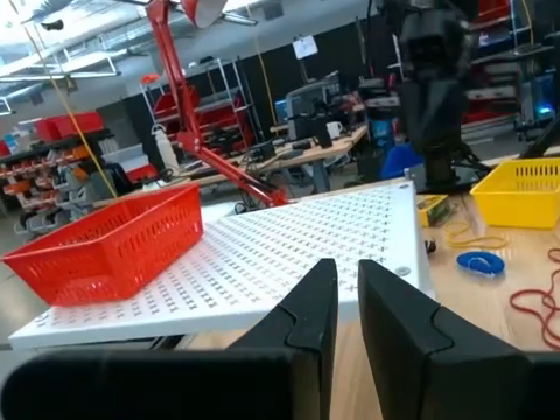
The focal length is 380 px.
Operator: distance from camera to the spot at pixel (212, 99) (inches)?
Robot: 167.3 inches
Operator: distance from camera to the spot at pixel (63, 237) (inches)?
Robot: 15.1 inches
Operator: distance from camera to the spot at pixel (14, 71) (inches)?
Robot: 175.3 inches
